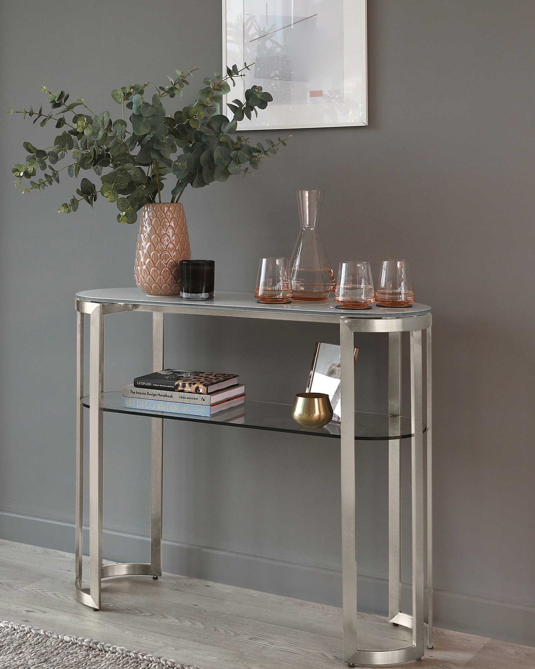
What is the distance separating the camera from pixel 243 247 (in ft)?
7.63

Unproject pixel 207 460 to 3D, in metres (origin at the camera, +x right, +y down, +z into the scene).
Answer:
(-0.20, 0.42, 2.44)

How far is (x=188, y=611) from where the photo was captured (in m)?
2.19

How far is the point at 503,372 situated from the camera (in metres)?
2.00

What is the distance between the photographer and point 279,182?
225cm

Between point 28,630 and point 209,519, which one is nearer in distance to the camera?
point 28,630

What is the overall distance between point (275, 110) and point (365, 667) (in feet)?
5.22

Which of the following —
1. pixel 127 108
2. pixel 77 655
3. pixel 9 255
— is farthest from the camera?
pixel 9 255

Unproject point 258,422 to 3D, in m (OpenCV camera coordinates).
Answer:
(-0.03, 0.24, 2.01)

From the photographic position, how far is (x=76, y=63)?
2.52m

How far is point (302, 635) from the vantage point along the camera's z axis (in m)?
2.05

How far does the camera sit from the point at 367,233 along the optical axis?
2152mm

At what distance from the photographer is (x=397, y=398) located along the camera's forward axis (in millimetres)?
2075

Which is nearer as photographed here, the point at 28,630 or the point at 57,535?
the point at 28,630

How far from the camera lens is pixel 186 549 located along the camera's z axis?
2462 millimetres

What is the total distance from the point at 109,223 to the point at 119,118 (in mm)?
355

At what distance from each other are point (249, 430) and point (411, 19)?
4.31 feet

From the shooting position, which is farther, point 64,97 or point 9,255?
point 9,255

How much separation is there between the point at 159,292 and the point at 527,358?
1040 millimetres

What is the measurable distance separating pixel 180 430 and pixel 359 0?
145cm

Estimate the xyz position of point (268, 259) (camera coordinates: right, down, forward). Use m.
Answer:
(0.00, -0.20, 1.94)

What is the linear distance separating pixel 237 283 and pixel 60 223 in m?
0.73

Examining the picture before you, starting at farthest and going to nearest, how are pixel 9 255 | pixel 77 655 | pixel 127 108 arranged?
pixel 9 255 > pixel 127 108 > pixel 77 655
